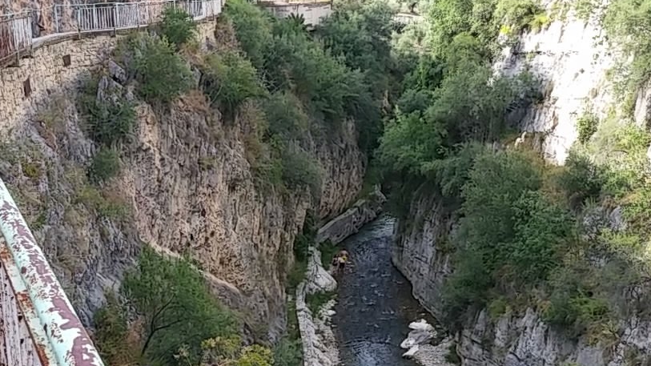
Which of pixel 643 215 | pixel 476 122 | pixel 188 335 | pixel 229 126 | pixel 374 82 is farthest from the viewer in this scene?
pixel 374 82

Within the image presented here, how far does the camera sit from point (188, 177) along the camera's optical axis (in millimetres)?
24071

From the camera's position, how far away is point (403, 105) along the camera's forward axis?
42343mm

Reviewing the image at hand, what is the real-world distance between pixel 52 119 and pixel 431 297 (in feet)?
72.6

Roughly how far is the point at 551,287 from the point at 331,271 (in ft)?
53.1

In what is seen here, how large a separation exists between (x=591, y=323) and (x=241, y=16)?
2153 cm

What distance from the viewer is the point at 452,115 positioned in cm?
3689

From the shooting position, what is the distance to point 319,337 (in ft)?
101

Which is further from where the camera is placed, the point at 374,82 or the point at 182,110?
the point at 374,82

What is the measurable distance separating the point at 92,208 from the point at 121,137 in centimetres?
357

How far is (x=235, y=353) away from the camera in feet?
58.1

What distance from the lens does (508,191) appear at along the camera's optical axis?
2822 centimetres

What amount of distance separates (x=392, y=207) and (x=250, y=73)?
1498 centimetres

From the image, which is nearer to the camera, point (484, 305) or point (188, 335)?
point (188, 335)

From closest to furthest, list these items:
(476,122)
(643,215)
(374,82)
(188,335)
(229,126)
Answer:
1. (188,335)
2. (643,215)
3. (229,126)
4. (476,122)
5. (374,82)

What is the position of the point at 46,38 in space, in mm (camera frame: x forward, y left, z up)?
(17840, 6699, 3495)

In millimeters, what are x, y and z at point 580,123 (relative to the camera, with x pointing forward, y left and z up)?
(28490, -9157, 2129)

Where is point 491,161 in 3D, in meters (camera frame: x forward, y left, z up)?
(29.71, -6.28, 0.81)

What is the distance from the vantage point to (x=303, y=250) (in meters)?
38.1

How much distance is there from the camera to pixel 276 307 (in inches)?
1132

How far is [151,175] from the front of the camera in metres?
21.5

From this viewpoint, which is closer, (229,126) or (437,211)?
(229,126)

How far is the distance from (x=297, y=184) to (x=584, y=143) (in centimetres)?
1260
